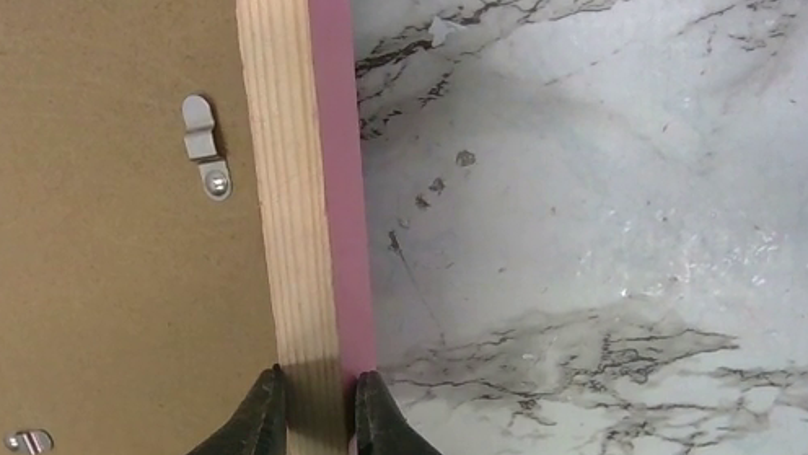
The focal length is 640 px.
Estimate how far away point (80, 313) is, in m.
0.177
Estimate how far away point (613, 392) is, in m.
0.212
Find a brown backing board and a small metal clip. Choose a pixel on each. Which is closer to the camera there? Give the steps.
Brown backing board: at (36, 268), depth ≈ 17.8 cm
Small metal clip: at (199, 124), depth ≈ 14.6 cm
Depths: 14.6 < 17.8
Closer to the camera: small metal clip
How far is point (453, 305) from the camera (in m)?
0.215
